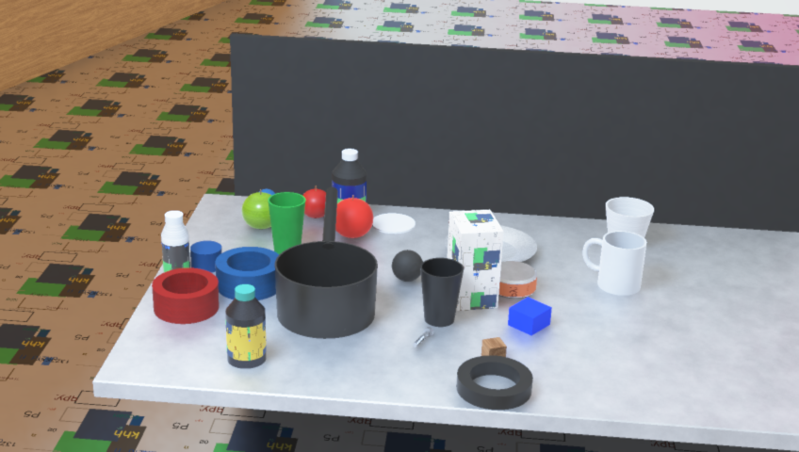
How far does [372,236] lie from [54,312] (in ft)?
4.449

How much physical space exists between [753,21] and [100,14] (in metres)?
3.391

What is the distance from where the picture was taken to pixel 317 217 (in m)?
2.304

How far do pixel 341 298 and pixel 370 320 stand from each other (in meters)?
0.095

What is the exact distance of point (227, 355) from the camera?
182.6 cm

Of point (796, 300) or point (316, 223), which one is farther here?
point (316, 223)

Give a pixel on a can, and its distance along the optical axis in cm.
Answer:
(516, 280), 203.4 cm

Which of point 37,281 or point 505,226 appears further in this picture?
point 37,281

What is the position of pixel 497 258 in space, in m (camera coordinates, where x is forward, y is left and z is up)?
(1.971, -0.165, -0.055)

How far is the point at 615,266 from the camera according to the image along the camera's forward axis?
6.728 ft

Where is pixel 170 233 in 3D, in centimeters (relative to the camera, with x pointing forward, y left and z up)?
(202.2, 39.6, -1.2)

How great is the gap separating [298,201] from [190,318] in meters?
0.342

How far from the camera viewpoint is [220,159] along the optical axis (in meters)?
4.279

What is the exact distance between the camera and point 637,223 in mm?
2201

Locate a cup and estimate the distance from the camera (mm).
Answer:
(286, 219), 2116 mm

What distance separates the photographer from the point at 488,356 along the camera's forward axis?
1.825m

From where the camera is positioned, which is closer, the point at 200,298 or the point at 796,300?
the point at 200,298

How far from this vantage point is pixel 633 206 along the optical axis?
7.453 ft

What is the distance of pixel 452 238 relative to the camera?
2002mm
